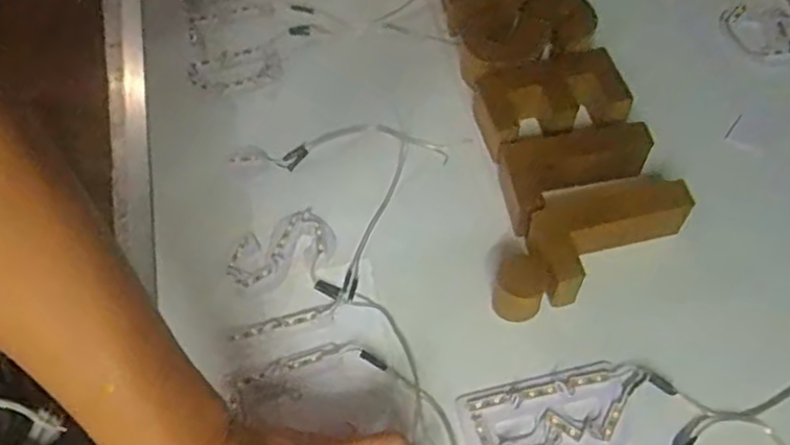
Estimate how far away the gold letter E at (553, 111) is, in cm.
54.8
